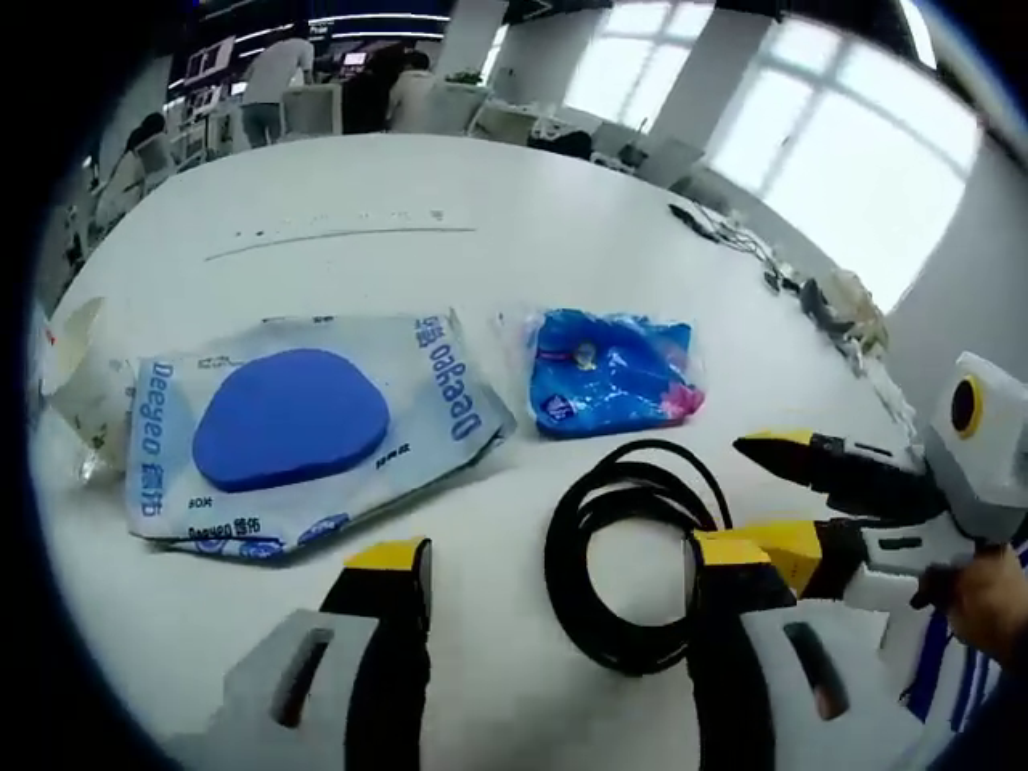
If the photo were rotated 180 degrees, which side of the small blue tissue pack at (614, 368) would the long thin strip at (386, 232) be on, right or left? Answer in JSON.
=> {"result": "right"}
Suppose the frame were flipped horizontally; would the small blue tissue pack at (614, 368) then be leftward of the long thin strip at (386, 232)? Answer in JSON.
=> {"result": "yes"}
With y growing downward, would a filter keeping objects whose y is smaller than the y of the small blue tissue pack at (614, 368) keep the long thin strip at (386, 232)? Answer in JSON.
=> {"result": "yes"}
